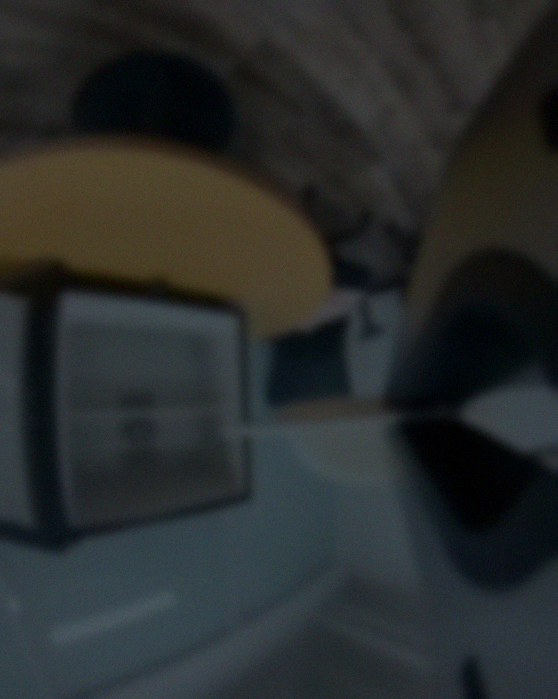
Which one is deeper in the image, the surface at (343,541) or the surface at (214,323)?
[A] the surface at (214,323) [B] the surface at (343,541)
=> B
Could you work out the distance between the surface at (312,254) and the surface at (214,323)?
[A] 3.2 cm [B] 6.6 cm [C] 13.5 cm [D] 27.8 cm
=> D
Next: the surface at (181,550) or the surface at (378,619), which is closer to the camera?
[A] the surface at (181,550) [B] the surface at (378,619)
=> A
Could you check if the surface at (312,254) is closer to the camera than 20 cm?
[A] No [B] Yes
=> A
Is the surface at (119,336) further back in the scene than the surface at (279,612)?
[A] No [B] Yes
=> A
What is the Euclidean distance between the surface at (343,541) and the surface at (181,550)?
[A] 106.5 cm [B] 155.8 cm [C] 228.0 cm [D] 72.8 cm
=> B
